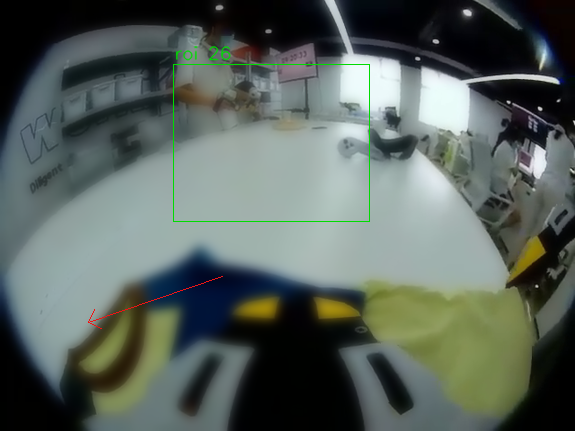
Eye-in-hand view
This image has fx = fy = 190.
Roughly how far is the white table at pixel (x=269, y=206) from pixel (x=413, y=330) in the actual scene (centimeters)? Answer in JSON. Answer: {"result_cm": 23.1}
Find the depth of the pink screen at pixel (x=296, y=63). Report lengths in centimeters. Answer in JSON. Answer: {"result_cm": 143.3}
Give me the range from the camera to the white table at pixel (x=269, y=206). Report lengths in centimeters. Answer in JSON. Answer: {"result_cm": 27.0}
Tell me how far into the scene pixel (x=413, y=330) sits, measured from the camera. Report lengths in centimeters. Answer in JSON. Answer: {"result_cm": 10.6}
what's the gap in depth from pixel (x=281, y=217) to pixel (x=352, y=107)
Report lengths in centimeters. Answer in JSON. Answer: {"result_cm": 289.0}
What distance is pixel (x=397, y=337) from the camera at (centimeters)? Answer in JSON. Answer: {"result_cm": 10.5}
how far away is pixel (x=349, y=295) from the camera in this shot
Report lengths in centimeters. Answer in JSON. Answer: {"result_cm": 12.7}
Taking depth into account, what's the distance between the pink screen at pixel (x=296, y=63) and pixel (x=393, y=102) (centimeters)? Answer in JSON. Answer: {"result_cm": 416.3}
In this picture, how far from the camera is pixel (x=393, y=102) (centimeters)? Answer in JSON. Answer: {"result_cm": 408.8}
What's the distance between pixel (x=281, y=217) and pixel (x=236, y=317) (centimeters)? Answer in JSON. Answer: {"result_cm": 17.3}
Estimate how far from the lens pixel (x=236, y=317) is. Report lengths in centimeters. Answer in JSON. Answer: {"result_cm": 8.0}
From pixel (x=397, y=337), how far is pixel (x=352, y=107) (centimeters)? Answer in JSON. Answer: {"result_cm": 388.6}
